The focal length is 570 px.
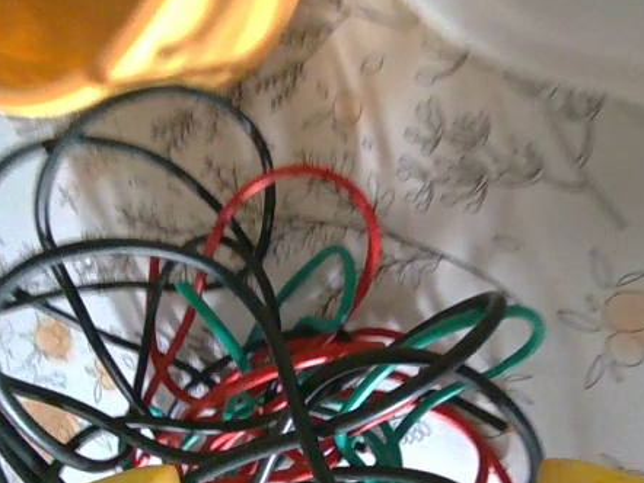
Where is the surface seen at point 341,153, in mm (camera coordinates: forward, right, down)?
(166, 6, -25)

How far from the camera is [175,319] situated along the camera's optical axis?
19.6 cm

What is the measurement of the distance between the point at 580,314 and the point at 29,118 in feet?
0.648

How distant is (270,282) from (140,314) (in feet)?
0.183

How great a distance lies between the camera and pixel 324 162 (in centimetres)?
16.9

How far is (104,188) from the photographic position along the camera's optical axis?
0.666 feet

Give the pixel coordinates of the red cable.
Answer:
[319, 172]

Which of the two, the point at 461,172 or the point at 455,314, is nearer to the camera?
the point at 455,314

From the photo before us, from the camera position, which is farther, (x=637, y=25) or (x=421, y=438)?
(x=421, y=438)

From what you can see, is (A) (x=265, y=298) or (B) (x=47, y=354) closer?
(A) (x=265, y=298)

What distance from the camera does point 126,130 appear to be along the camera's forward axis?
197mm

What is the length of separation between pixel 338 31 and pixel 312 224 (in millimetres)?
56

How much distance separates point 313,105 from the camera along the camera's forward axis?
0.552 ft

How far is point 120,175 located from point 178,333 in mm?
59

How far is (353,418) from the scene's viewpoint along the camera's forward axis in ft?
0.380

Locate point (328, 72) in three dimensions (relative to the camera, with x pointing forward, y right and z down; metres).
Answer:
(0.166, 0.002, -0.048)

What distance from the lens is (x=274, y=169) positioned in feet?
0.558

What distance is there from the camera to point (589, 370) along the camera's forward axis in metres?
0.144
